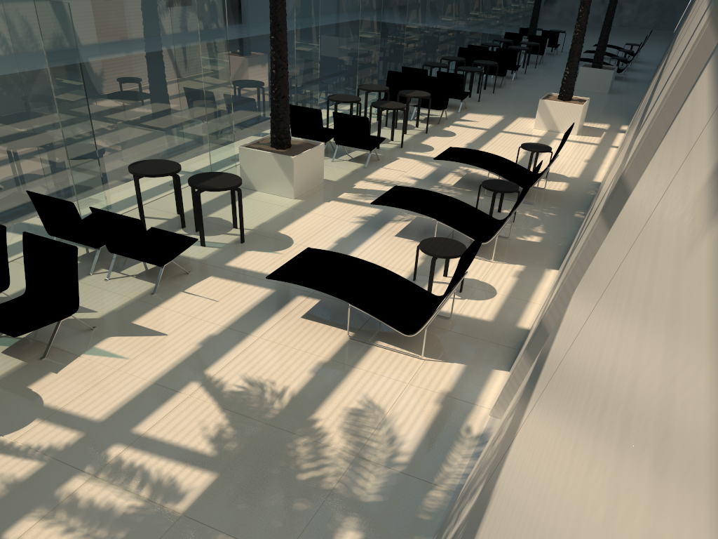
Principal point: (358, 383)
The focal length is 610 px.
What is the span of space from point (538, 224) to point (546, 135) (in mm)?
5841

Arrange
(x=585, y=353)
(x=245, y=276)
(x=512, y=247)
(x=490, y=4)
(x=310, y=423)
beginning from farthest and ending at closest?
(x=490, y=4)
(x=512, y=247)
(x=245, y=276)
(x=310, y=423)
(x=585, y=353)

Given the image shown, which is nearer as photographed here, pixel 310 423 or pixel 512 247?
pixel 310 423

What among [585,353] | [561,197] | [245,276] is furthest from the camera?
[561,197]

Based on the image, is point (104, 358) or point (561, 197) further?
point (561, 197)

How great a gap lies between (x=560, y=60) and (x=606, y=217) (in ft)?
79.0

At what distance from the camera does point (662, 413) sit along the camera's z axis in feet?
1.69

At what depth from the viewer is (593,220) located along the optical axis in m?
4.63

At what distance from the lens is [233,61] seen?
32.8 feet

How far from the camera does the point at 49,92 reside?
282 inches

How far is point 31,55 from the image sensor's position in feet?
22.5

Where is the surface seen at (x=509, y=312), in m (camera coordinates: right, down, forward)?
(1.72, -0.81, 6.98)

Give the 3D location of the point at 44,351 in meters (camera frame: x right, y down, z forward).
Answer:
(-3.01, -0.31, 5.85)

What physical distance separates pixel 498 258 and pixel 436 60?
13.1 meters

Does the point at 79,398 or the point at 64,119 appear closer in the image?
the point at 79,398

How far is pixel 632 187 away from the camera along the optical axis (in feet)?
13.1

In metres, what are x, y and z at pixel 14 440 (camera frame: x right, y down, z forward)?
(-2.73, 0.45, 4.84)

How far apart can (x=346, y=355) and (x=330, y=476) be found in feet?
5.59

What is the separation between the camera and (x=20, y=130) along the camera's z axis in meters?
6.98

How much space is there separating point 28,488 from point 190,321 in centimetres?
255

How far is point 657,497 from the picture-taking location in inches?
16.8

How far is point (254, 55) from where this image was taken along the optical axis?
10450mm

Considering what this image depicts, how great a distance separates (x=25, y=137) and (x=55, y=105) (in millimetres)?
564
